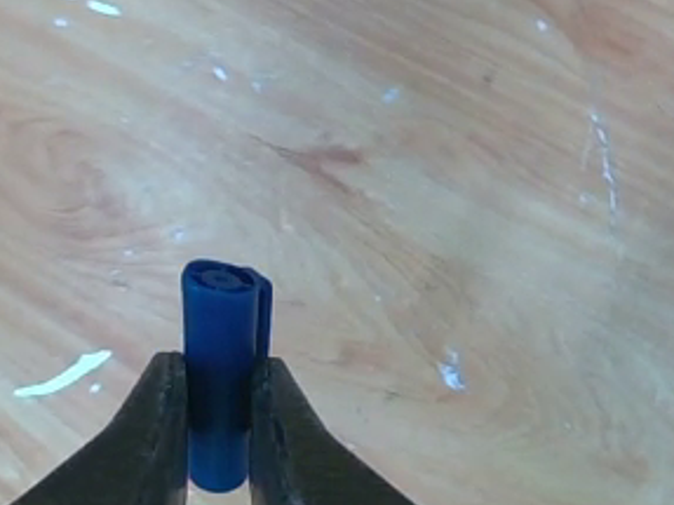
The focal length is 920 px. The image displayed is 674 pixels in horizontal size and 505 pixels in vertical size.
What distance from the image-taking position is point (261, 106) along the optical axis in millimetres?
243

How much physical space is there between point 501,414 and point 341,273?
0.182ft

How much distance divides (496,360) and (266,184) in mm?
76

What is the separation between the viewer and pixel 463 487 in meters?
0.25

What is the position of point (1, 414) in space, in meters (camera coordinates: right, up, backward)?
(-0.102, -0.049, -0.267)

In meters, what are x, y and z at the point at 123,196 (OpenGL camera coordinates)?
(-0.060, 0.016, -0.252)

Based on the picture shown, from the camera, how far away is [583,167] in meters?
0.23

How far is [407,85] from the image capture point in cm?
23.7

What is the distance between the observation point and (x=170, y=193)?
250 millimetres

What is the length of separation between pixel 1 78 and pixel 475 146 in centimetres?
13.4

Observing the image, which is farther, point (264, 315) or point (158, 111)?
point (158, 111)

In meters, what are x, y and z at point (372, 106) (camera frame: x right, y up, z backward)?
(0.009, 0.038, -0.239)

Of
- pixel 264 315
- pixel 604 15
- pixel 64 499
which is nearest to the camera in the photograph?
pixel 64 499

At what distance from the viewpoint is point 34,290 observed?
26.0 centimetres

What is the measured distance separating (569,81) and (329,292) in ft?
0.26

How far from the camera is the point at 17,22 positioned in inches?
9.87

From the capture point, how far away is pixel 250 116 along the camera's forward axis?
244 millimetres

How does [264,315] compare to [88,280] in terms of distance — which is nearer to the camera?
[264,315]

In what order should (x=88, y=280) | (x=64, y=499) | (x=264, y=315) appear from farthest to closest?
(x=88, y=280)
(x=264, y=315)
(x=64, y=499)

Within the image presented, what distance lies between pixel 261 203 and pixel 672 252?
0.10 metres

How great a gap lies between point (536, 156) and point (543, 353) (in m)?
0.05

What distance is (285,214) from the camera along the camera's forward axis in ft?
0.81

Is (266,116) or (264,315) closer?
(264,315)
